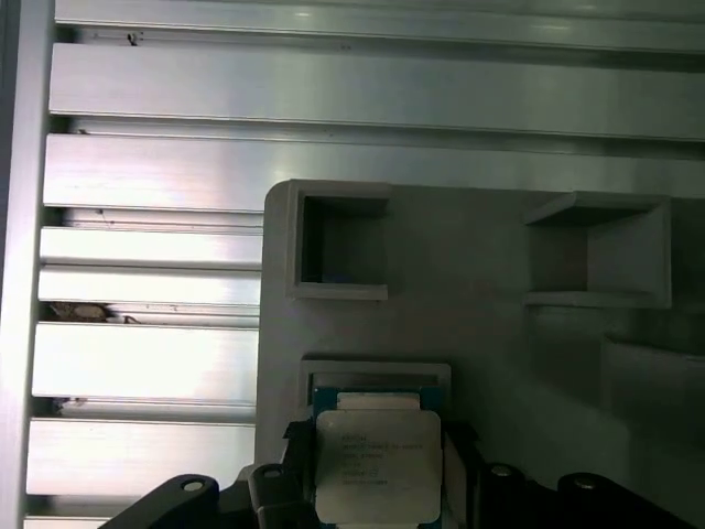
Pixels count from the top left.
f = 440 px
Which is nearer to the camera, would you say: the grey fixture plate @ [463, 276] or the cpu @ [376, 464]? cpu
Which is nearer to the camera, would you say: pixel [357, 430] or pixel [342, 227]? pixel [357, 430]
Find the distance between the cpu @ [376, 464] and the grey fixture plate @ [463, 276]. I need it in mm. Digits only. 81
